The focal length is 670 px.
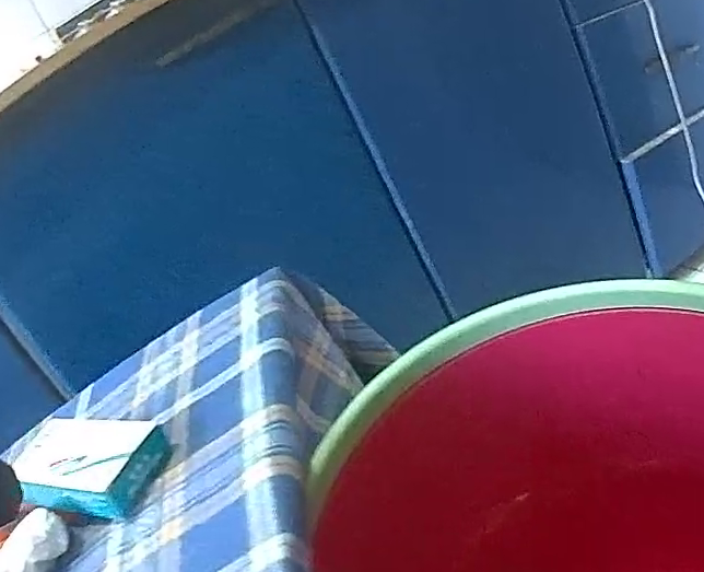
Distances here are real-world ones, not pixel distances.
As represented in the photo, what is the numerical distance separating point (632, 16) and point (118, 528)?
1.03 meters

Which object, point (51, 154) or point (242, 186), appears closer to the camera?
point (51, 154)

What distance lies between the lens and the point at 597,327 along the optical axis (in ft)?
0.98

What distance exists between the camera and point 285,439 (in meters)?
0.28

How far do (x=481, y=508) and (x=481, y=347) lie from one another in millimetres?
88

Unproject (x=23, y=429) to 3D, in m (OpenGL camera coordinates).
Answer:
(-0.392, -0.140, -0.712)

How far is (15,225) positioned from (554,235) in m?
0.75

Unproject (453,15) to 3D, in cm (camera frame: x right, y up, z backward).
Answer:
(11.4, 36.6, -84.5)

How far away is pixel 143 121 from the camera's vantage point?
0.71m

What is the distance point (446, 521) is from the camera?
1.065ft

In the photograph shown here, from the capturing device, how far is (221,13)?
722 millimetres

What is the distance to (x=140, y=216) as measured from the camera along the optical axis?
0.73 metres

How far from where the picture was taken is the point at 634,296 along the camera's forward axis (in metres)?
0.29

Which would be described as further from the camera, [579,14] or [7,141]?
[579,14]

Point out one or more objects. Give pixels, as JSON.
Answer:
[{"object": "white cable", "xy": [679, 90]}]

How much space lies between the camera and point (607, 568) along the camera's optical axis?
359mm

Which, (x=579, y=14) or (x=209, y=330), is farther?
(x=579, y=14)

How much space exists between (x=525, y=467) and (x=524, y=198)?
0.68m
